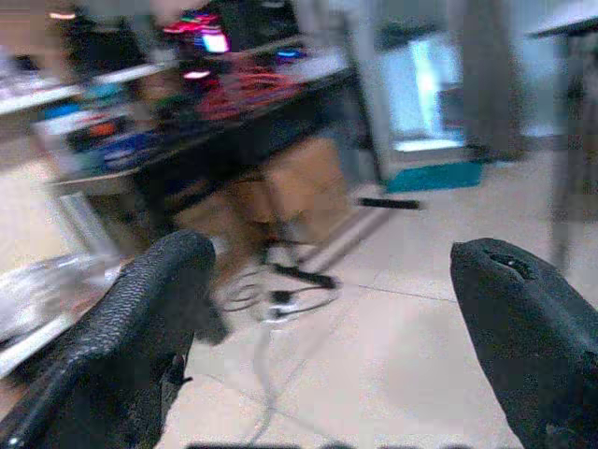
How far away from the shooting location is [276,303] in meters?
1.32

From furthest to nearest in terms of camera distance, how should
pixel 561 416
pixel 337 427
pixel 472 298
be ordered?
pixel 337 427, pixel 472 298, pixel 561 416

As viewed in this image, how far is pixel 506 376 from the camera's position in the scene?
7.9 centimetres

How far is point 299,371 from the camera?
3.615 ft

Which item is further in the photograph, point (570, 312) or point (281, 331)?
point (281, 331)

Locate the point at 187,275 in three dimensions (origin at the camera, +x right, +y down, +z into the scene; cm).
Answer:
(-2.3, 1.0, 7.7)

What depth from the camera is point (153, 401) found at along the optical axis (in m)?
0.07

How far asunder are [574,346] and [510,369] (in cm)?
1.9

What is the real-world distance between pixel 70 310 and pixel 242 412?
0.58 m

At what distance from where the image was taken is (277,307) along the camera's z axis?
130.6cm

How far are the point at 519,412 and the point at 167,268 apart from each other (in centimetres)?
7.6

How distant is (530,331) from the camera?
71 mm

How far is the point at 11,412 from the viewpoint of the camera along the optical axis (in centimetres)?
5.9

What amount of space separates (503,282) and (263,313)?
135.4 cm

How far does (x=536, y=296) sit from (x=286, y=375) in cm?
112.5

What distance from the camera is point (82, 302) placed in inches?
42.34

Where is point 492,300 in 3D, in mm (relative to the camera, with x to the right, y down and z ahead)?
(39, 15, 78)

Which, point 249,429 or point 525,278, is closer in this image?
point 525,278

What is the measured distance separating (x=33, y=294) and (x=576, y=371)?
150.6 cm

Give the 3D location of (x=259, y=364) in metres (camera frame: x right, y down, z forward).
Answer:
(-0.133, 0.429, 1.174)

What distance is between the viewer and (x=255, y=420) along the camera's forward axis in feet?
3.32

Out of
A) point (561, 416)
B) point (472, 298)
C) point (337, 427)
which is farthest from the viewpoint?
point (337, 427)
